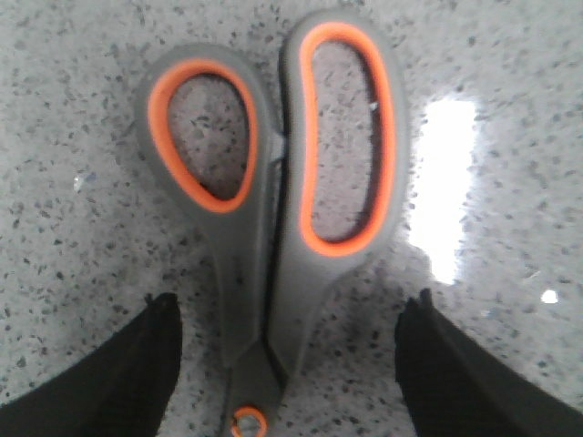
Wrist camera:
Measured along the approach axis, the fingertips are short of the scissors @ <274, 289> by 0.015 m.
